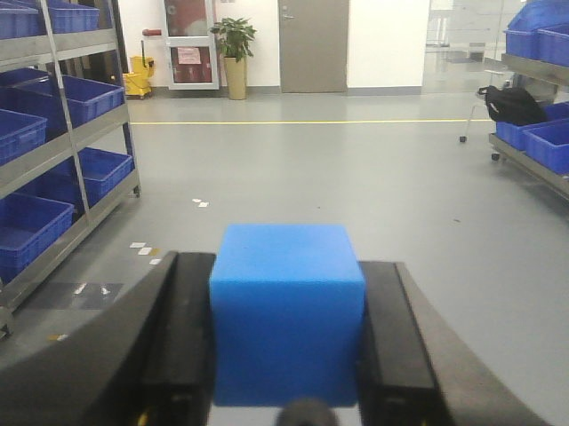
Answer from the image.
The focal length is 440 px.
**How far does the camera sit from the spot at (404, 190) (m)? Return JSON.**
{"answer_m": 2.64}

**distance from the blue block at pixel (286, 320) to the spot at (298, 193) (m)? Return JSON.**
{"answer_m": 2.55}

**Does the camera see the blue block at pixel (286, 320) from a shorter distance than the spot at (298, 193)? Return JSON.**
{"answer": true}

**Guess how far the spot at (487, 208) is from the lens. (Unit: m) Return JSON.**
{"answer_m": 2.37}

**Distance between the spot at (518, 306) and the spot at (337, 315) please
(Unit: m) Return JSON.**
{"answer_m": 1.78}

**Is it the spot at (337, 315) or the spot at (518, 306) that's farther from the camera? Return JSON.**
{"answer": "spot at (518, 306)"}

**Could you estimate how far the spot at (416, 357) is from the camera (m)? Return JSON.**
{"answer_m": 0.08}

